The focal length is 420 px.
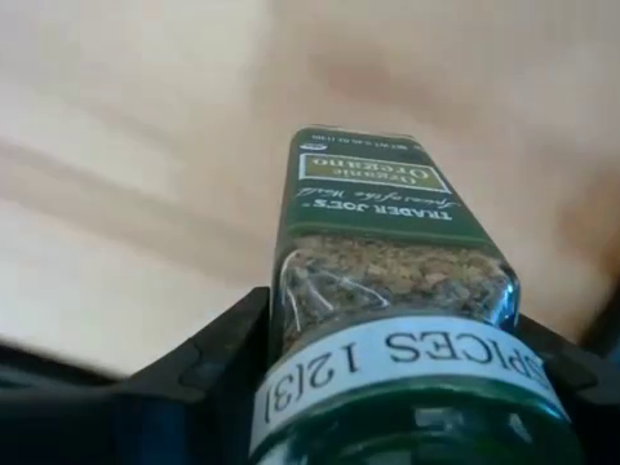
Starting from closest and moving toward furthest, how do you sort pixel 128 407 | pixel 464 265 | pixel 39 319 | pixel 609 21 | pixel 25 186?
pixel 128 407
pixel 464 265
pixel 609 21
pixel 25 186
pixel 39 319

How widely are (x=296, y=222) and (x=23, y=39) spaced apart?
0.520 ft

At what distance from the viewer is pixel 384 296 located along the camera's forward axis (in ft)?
0.222

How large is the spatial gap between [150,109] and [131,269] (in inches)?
2.98

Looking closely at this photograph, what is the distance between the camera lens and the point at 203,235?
196 millimetres

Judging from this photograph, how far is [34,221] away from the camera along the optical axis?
7.63 inches

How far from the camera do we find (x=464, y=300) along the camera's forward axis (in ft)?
0.222

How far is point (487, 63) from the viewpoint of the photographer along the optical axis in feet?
0.558

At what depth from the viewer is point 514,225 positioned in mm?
193

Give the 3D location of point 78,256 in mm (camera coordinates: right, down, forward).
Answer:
(-109, 11, 200)

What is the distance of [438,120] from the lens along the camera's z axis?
17.8 centimetres

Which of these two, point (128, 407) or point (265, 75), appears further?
point (265, 75)

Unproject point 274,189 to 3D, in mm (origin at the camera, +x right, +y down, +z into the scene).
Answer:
(-16, -19, 188)

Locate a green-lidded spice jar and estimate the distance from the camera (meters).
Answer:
(382,246), 0.076 meters

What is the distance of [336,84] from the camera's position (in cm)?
17.4

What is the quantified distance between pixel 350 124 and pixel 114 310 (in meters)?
0.145

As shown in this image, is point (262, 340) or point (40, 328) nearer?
point (262, 340)

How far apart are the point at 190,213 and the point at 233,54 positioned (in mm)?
71
